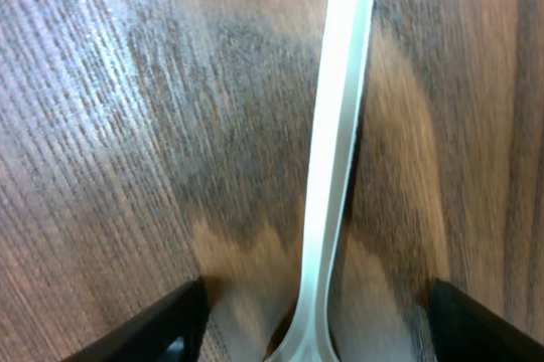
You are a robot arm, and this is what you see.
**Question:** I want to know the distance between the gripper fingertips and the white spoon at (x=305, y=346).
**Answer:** 0.7 inches

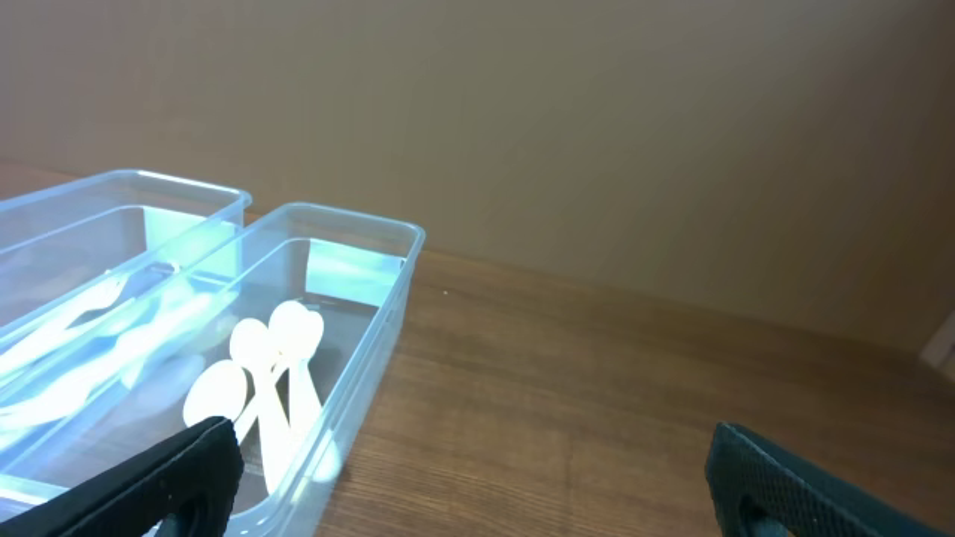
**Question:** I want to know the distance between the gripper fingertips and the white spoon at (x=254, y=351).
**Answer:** 12.4 inches

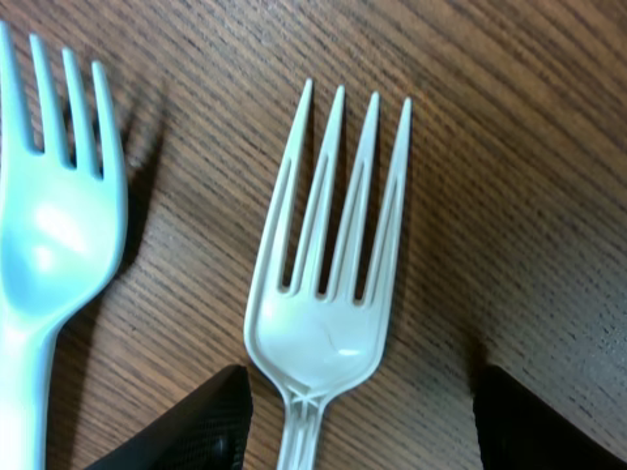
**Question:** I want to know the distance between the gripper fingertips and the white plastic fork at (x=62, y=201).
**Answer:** 2.9 inches

